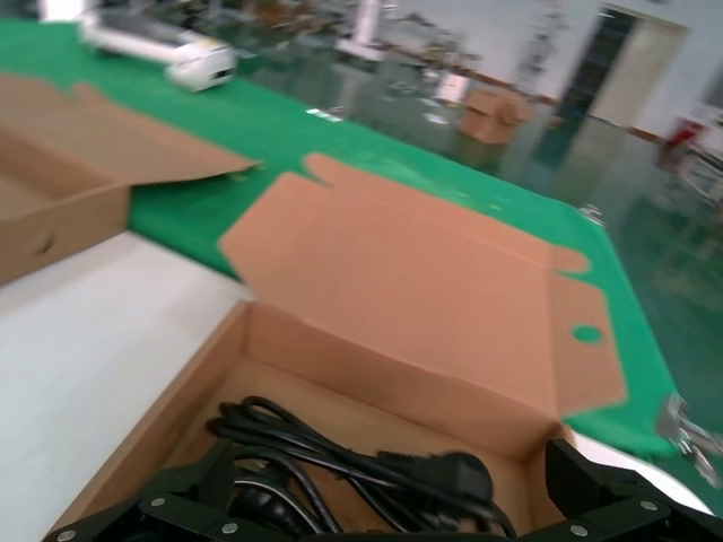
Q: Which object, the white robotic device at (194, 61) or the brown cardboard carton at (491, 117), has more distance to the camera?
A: the brown cardboard carton
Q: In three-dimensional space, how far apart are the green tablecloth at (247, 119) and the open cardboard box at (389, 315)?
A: 541 mm
